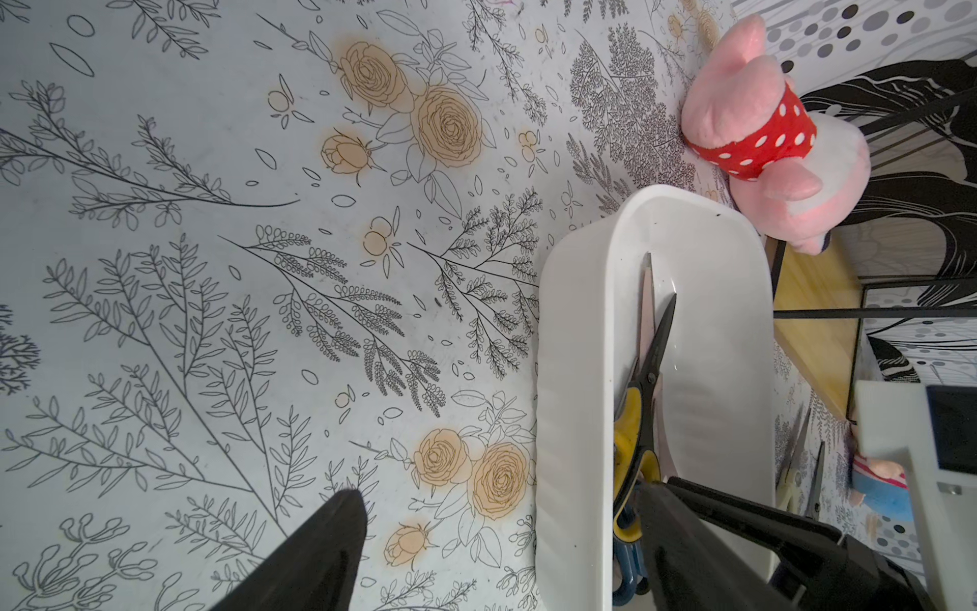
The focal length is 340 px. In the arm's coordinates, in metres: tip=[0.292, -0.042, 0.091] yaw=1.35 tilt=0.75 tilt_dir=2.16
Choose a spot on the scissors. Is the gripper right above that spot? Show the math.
Scissors: pixel (636, 459)
Where the gripper would land: (405, 430)
Error right in the picture ≈ 0.133 m
Error up in the picture ≈ -0.030 m
Picture right, in the arm's axes = (cos(yaw), sin(yaw)) = (cos(1.35), sin(1.35)) = (0.219, 0.976)
Picture up, in the arm's axes = (-sin(yaw), cos(yaw)) = (-0.976, 0.219)
Move = error right × picture right + error up × picture up = 0.133 × (0.219, 0.976) + (-0.030) × (-0.976, 0.219) = (0.058, 0.123) m
Goal = tip + move = (0.292, -0.042) + (0.058, 0.123) = (0.350, 0.081) m
Distance to move = √(0.058² + 0.123²) = 0.136 m
Lined up (within 0.02 m)? 0.136 ≥ 0.02, so no
